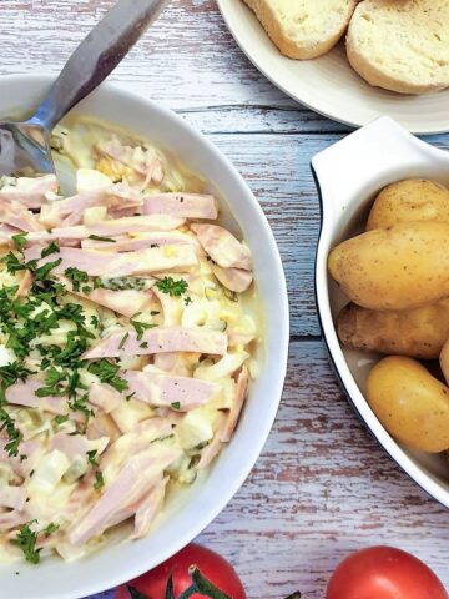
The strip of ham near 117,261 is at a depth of 56.8 centimeters.
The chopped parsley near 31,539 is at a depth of 55.6 centimeters.
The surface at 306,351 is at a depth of 63.3 centimeters.
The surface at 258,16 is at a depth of 63.7 centimeters.
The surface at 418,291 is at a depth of 56.0 centimeters.
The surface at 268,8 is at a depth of 62.7 centimeters.
